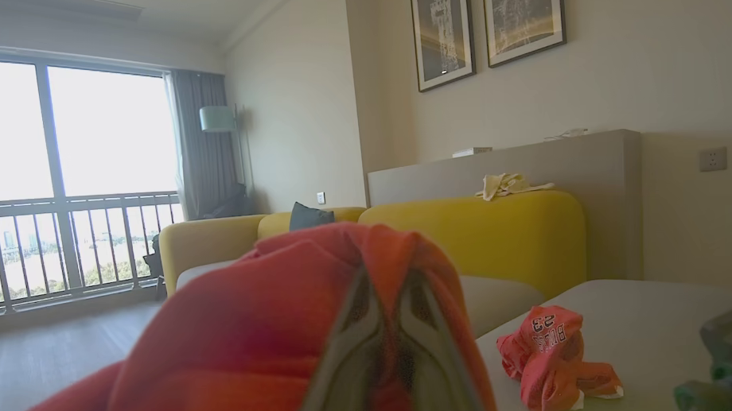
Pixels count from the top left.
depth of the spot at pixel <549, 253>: 125.9 cm
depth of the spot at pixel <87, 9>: 281.7 cm
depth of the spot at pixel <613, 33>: 155.1 cm
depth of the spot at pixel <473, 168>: 172.3 cm
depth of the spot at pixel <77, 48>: 286.3 cm
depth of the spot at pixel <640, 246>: 140.2 cm
